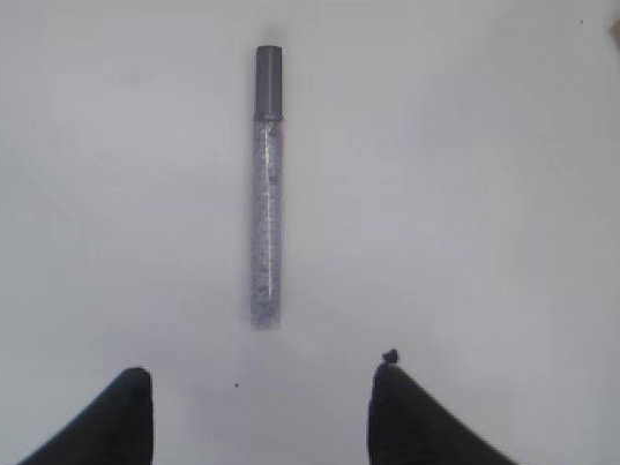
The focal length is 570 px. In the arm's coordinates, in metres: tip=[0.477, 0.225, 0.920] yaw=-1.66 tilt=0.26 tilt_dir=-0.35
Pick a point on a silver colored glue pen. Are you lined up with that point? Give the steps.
Silver colored glue pen: at (267, 120)
Where the gripper would land: (236, 294)
Offset right in the image: about 0.013 m
Offset up in the image: about 0.080 m
Image right, in the arm's axes = (cos(yaw), sin(yaw)) = (cos(-1.66), sin(-1.66)) = (-0.089, -0.996)
Image up, in the arm's axes = (-sin(yaw), cos(yaw)) = (0.996, -0.089)
Move = offset right * image right + offset up * image up = 0.013 * (-0.089, -0.996) + 0.080 * (0.996, -0.089) = (0.079, -0.020) m
Target = tip + move = (0.477, 0.225) + (0.079, -0.020) = (0.556, 0.205) m
Distance to move = sqrt(0.079^2 + (-0.020)^2) = 0.081 m
Lined up (within 0.02 m)? 0.081 >= 0.02, so no
